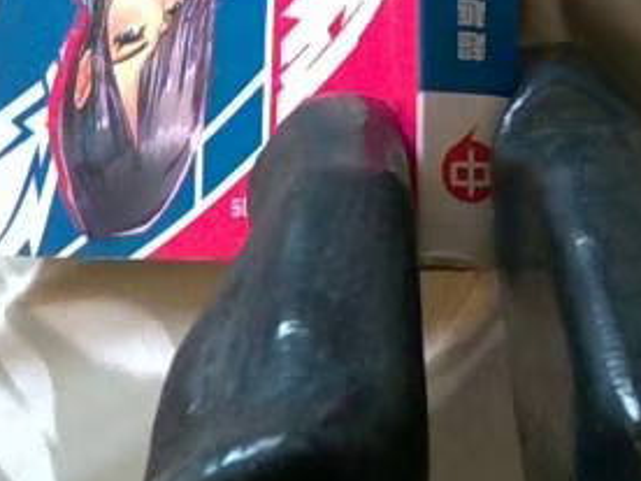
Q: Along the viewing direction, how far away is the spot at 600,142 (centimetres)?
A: Depth: 7.8 centimetres.
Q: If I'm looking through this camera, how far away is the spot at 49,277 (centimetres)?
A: Approximately 20.3 centimetres.
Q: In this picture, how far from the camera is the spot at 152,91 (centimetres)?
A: Approximately 16.5 centimetres.
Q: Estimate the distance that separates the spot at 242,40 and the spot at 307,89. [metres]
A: Looks like 0.025 metres.
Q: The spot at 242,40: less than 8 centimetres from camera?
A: No
